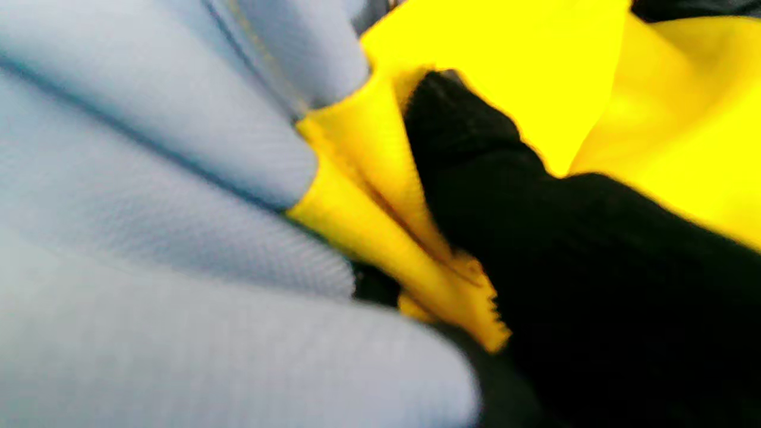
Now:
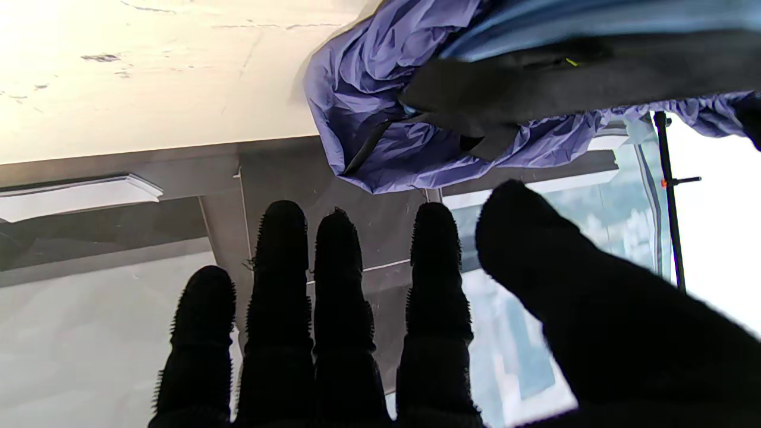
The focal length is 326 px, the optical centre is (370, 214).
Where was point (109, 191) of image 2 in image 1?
out of view
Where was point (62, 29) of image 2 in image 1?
out of view
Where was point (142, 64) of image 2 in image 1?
out of view
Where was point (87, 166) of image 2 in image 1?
out of view
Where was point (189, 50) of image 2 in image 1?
out of view
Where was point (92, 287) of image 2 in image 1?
out of view
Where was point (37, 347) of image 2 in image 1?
out of view
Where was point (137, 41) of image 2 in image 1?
out of view
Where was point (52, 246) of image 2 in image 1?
out of view
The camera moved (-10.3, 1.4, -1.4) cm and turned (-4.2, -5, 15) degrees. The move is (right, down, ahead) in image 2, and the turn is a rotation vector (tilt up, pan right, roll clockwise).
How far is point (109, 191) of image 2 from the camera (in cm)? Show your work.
In image 1: out of view, so can't triangulate
Depth: about 41.3 cm
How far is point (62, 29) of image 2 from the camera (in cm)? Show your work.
In image 1: out of view, so can't triangulate
Depth: about 15.8 cm
